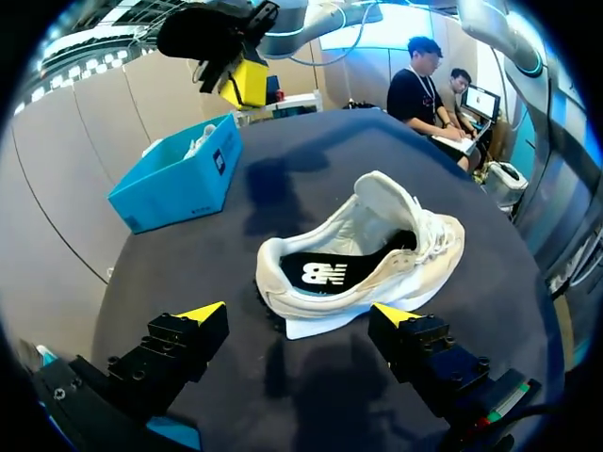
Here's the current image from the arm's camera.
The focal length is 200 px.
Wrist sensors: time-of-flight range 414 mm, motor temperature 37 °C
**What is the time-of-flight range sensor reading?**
414 mm

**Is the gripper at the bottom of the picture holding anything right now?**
No, its jaws look open and empty

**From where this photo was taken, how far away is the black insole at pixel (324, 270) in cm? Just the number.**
20.2

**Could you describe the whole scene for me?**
A pale sneaker sits on a dark tabletop in front of black gripper jaws with yellow tips, with an open blue box farther back. Robot arms and another yellow-and-black gripper are visible above the table. In the background, two people in dark or muted clothing sit near a laptop, beside light-coloured wall panels.

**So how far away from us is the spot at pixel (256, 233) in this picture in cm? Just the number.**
34.8

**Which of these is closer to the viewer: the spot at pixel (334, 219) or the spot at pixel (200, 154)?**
spot at pixel (334, 219)

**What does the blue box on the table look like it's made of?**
Probably cardboard

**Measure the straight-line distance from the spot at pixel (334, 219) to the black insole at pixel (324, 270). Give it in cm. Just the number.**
5.4

